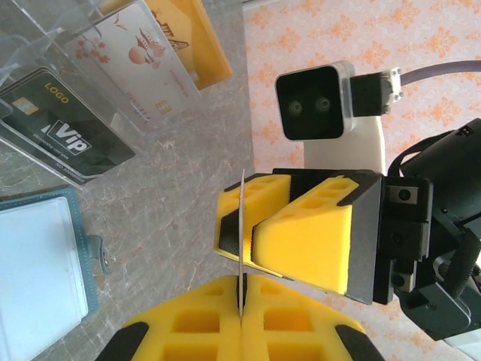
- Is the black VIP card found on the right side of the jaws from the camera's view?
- nope
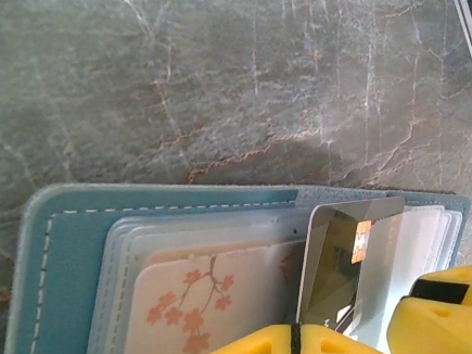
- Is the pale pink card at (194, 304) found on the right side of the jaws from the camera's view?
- nope
